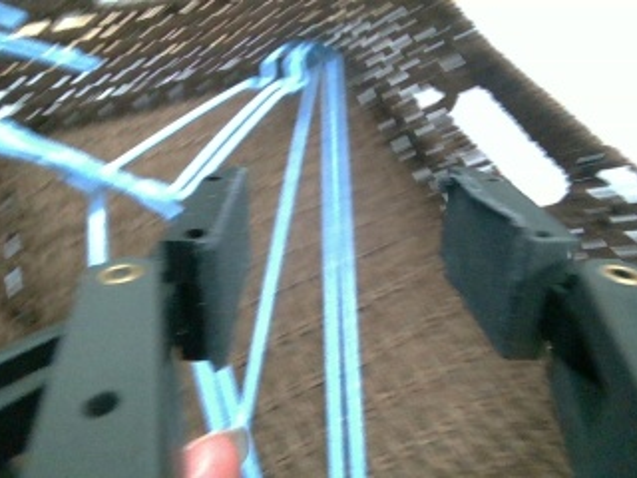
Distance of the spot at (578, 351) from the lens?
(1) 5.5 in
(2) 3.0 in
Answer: 2
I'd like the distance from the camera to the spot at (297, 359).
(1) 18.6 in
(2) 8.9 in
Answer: 2
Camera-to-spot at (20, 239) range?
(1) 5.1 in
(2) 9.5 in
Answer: 2
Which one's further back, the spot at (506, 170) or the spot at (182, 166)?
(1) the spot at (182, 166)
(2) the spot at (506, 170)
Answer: 1
